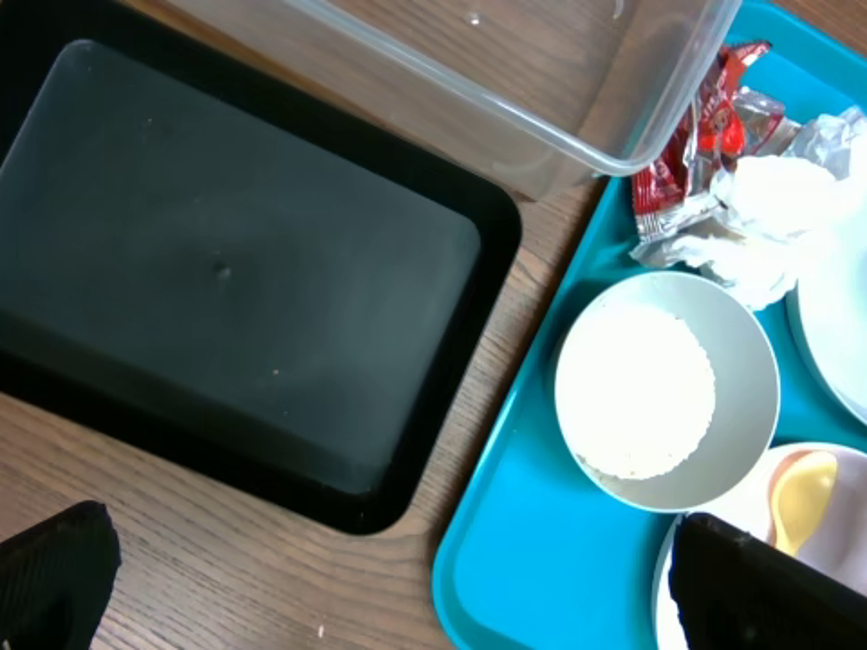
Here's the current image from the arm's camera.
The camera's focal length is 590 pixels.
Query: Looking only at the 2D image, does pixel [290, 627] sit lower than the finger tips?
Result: Yes.
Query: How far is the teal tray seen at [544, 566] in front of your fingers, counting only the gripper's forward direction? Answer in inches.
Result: About 6.5 inches along the axis.
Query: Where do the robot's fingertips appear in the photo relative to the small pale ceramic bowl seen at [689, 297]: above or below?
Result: In the photo, the robot's fingertips are below the small pale ceramic bowl seen at [689, 297].
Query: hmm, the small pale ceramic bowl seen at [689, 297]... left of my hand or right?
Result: Hmm, right.
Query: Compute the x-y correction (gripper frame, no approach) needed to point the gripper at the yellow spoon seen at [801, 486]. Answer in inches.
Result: In the gripper frame, pointing the fingers straight at the yellow spoon seen at [801, 486] calls for a shift of 9.3 inches to the right and 6.3 inches down.
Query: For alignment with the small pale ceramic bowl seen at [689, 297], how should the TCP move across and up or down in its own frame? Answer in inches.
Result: It's 6.1 inches to the right and 2.0 inches down in the gripper's frame.
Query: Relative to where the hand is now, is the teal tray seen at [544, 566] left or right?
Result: Confirmed: right.
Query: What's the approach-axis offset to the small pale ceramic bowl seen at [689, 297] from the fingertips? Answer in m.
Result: 0.217 metres.
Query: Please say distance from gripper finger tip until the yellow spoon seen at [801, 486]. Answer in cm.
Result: 34.5 centimetres in a straight line.
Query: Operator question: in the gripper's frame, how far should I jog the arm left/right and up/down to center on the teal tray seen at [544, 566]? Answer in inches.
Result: In gripper coordinates, pointing the fingers straight at the teal tray seen at [544, 566] calls for a shift of 3.3 inches to the right and 7.6 inches down.
